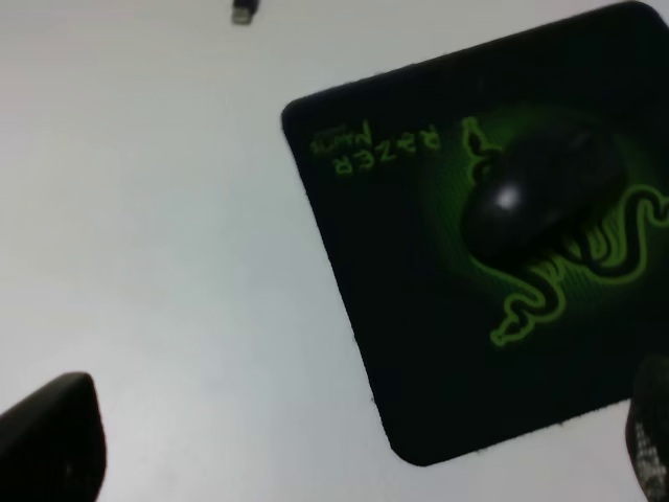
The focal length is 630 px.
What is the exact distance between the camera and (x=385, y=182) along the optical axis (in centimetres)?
39.8

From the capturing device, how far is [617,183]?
0.382 meters

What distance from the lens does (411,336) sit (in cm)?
35.5

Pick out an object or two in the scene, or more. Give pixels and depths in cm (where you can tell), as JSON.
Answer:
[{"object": "mouse", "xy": [544, 189], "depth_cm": 34.9}, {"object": "USB plug", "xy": [244, 14]}]

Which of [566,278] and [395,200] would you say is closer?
[566,278]

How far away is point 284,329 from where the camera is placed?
0.363 meters

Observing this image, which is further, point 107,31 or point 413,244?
point 107,31

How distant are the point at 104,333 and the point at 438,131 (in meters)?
0.240

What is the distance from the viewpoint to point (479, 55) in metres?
0.438

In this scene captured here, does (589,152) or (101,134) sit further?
(101,134)

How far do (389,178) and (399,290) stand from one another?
0.076 meters

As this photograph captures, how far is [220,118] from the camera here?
42.8 centimetres

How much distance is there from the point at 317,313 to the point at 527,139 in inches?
6.21

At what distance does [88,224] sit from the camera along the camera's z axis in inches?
15.74

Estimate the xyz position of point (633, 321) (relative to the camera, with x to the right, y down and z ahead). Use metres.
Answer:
(0.162, 0.037, 0.353)

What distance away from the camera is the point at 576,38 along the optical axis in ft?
1.445

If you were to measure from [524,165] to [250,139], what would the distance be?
0.579 ft

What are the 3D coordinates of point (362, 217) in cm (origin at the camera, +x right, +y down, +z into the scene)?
(1.3, -2.3, 38.9)
